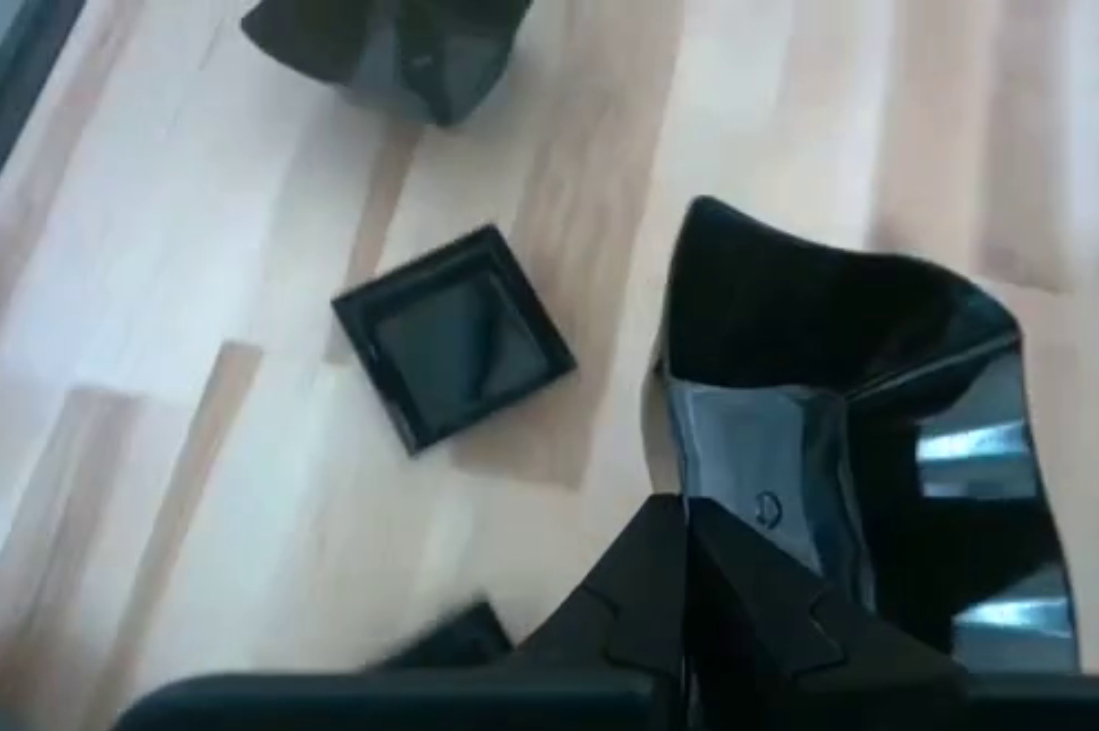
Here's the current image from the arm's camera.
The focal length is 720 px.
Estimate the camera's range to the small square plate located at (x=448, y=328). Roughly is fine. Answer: 25 cm
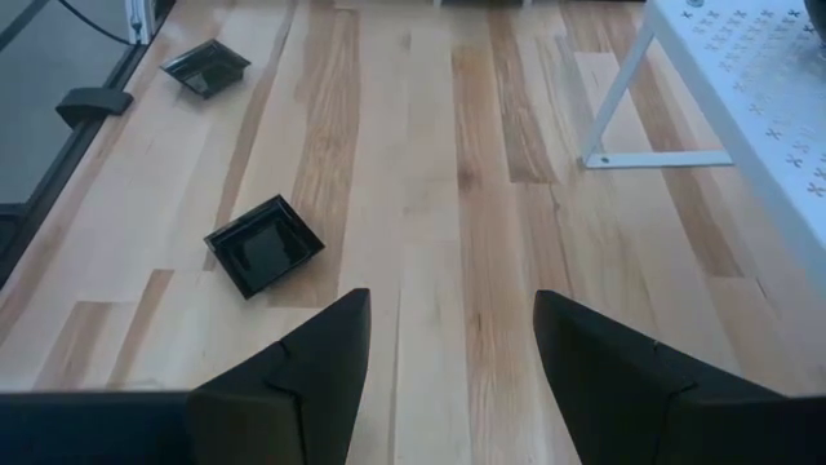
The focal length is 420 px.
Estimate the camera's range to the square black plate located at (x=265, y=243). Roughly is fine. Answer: 31 cm
